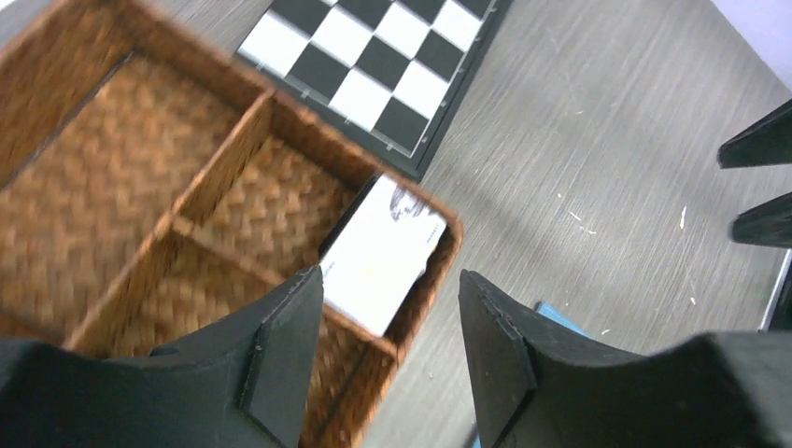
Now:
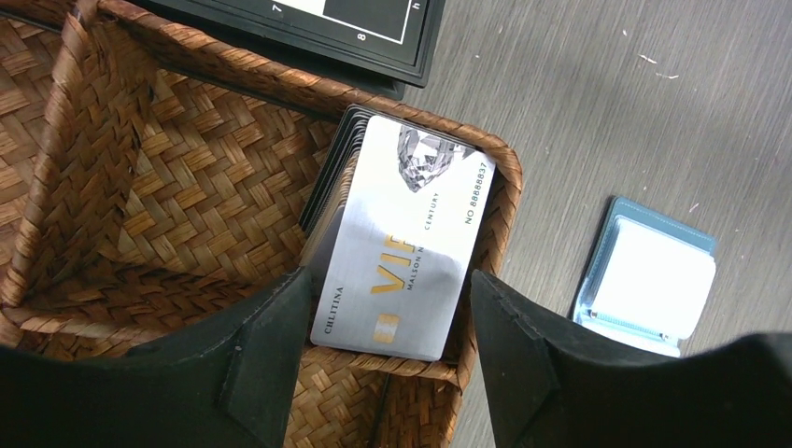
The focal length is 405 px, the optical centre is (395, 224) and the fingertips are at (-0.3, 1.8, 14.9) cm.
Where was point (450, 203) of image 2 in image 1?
[415, 237]
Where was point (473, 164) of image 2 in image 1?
[433, 219]
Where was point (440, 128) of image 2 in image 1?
[418, 195]
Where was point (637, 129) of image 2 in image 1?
[563, 260]
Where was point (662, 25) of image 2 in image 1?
[586, 198]
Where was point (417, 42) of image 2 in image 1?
[420, 158]
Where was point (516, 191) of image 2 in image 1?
[458, 246]
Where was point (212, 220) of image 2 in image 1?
[264, 233]
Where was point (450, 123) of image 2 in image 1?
[425, 195]
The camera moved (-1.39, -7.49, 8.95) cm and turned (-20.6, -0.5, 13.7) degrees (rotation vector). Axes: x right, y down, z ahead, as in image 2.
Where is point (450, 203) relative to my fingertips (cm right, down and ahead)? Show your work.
In image 1: (415, 237)
Lens distortion: small
Corrected for the turn = (415, 237) rotated by (20.6, 0.5, -13.7) degrees = (404, 82)
Shift in y = 82 - 203 = -121 px
Pixels from centre = 82 - 224 = -142 px
Depth = (focal length * move down - pixels from centre * move ahead) / shift = (405 * (-7.49) - (-142) * 8.95) / (-121) = (-3033.45 - (-1270.9)) / (-121) = -1762.55 / (-121) = 14.6 cm
Right of the camera = (x - centre x) * depth / focal length = (450 - 395) * 14.6 / 405 = 2.0 cm
Down from the camera = (y - centre y) * depth / focal length = (203 - 224) * 14.6 / 405 = -0.8 cm
From the fingertips = (right, down, depth) - fingertips = (2.0, -0.8, 14.6) - (-0.3, 1.8, 14.9) = (2.3, -2.6, -0.3) cm
Would closing now pinch that exact spot? no
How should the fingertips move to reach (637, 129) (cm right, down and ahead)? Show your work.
In image 1: (563, 260)
Lens distortion: small
Corrected for the turn = (563, 260) rotated by (20.6, 0.5, -13.7) degrees = (562, 68)
Shift in x = 562 - 637 = -75 px
Pixels from centre = 562 - 395 = 167 px
Depth = (focal length * move right - pixels from centre * move ahead) / shift = (405 * (-1.39) - 167 * 8.95) / (-75) = (-562.95 - 1494.65) / (-75) = -2057.6 / (-75) = 27.4 cm
Right of the camera ~ 16.6 cm
Down from the camera ~ -6.5 cm
From the fingertips = (right, down, depth) - fingertips = (16.6, -6.5, 27.4) - (-0.3, 1.8, 14.9) = (16.9, -8.3, 12.5) cm
Would closing now pinch that exact spot? no
